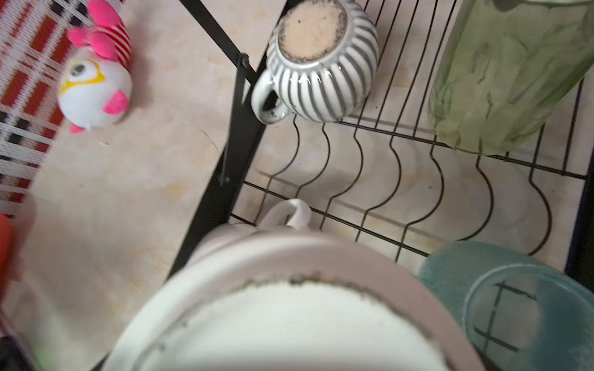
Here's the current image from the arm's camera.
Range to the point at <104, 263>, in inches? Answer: 14.3 in
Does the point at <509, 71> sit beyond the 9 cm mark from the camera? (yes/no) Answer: Yes
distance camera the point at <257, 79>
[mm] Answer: 238 mm
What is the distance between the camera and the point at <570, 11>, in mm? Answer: 110 mm
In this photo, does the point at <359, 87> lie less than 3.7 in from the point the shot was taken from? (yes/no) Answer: No
